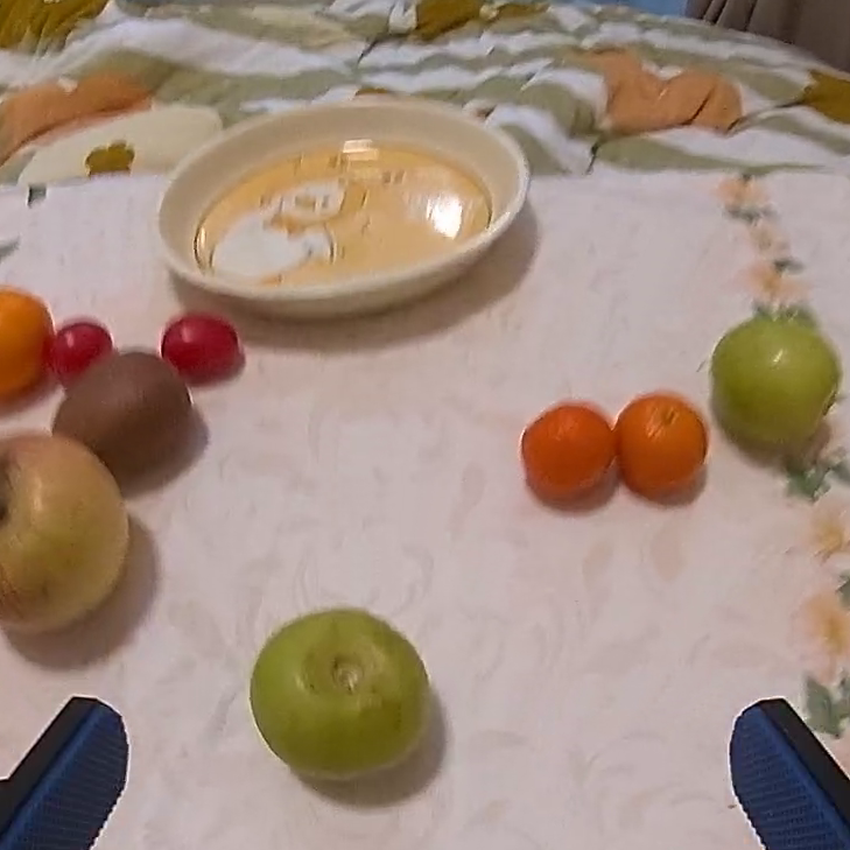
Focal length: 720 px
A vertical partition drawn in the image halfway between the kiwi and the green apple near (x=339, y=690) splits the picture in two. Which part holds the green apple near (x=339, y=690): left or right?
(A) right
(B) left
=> A
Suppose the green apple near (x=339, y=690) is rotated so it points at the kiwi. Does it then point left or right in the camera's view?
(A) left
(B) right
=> A
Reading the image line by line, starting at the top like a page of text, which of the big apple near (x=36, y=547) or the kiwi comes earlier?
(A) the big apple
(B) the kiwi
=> B
